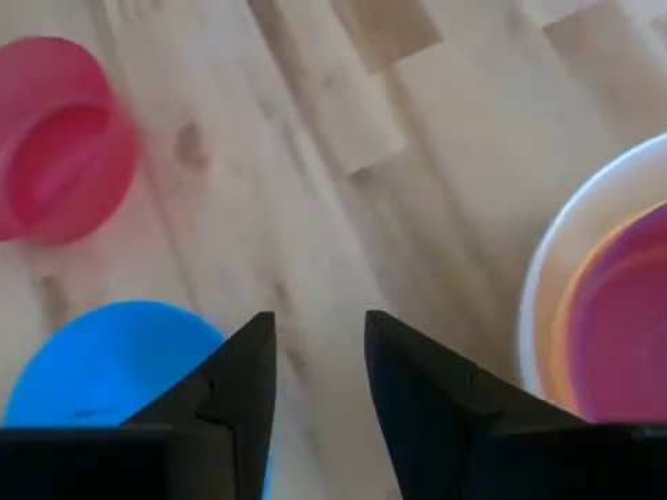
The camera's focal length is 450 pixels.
<question>Should someone behind the camera, looking the same way, grab the blue bowl seen at 110,375 with their right or left hand if they want to reach across their body?</question>
<answer>right</answer>
<question>If the image is split into two equal columns numbered 0 and 1 from the left, which holds the purple bowl seen at 664,313, column 0 or column 1?</question>
<answer>column 1</answer>
<question>Pulling the purple bowl seen at 664,313 to centre it in the picture: is the leading edge its right or left side?</question>
<answer>left</answer>
